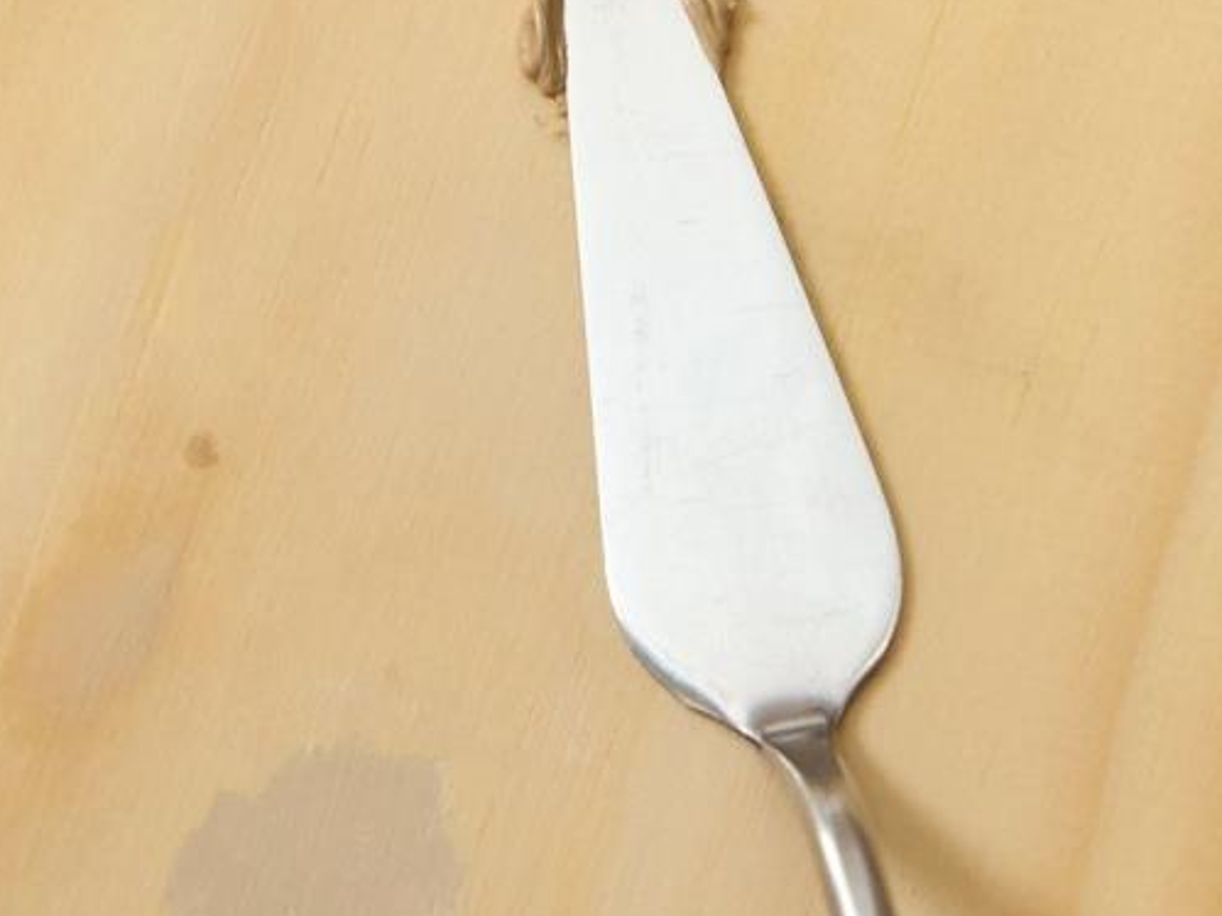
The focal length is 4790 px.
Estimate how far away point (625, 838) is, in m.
0.362
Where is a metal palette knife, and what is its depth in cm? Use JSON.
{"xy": [723, 422], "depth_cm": 36.8}
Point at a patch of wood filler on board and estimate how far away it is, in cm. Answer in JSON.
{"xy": [324, 875], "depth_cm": 36.0}
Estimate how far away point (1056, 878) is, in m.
0.363
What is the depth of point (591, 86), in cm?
37.4
